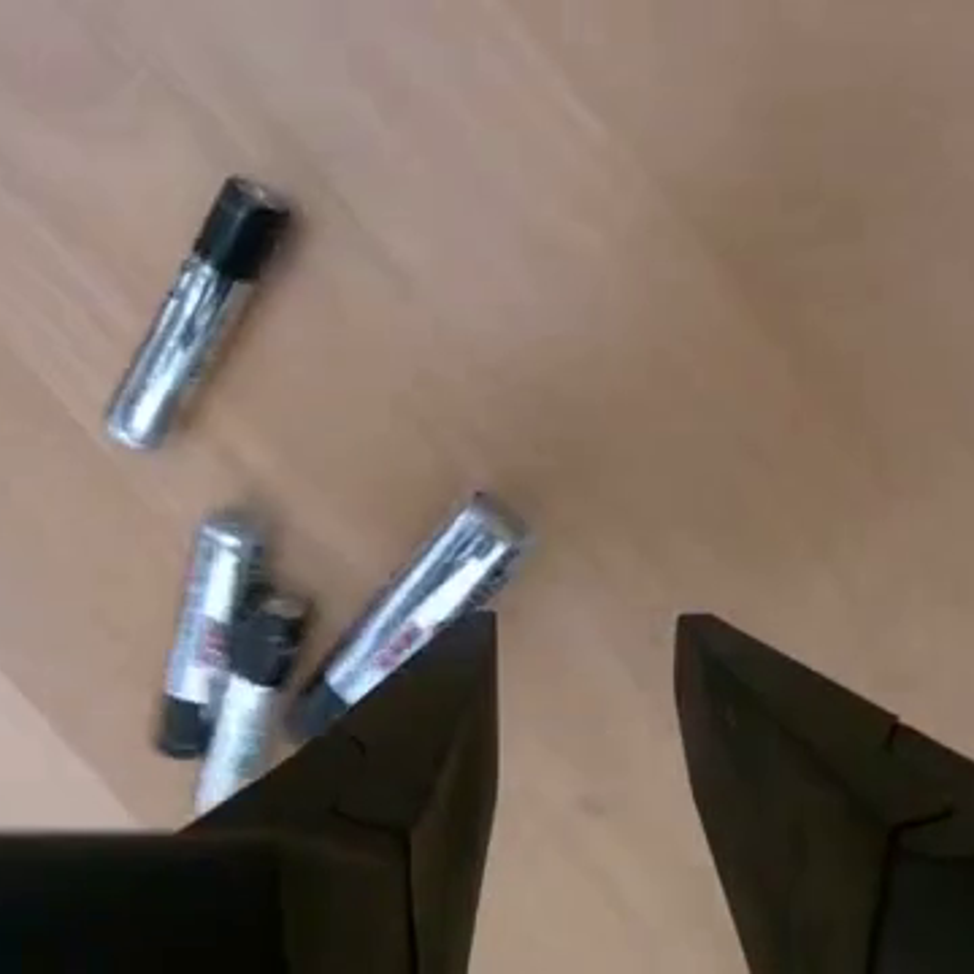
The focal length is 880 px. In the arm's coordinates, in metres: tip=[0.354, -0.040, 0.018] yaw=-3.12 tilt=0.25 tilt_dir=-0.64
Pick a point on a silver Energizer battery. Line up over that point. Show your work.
Silver Energizer battery: pixel (450, 580)
Going straight down, the gripper lands at: (625, 595)
Gap right in the image ≈ -0.025 m
Gap up in the image ≈ 0.003 m
Image right, in the arm's axes = (cos(yaw), sin(yaw)) = (cos(-3.12), sin(-3.12)) = (-1.000, -0.022)
Image up, in the arm's axes = (-sin(yaw), cos(yaw)) = (0.022, -1.000)
Move = gap right × image right + gap up × image up = -0.025 × (-1.000, -0.022) + 0.003 × (0.022, -1.000) = (0.025, -0.002) m
New position = tip + move = (0.354, -0.040) + (0.025, -0.002) = (0.379, -0.042) m
Length of the move = √(0.025² + (-0.002)²) = 0.025 m
Lined up before the move (within 0.02 m)? 0.025 ≥ 0.02, so no
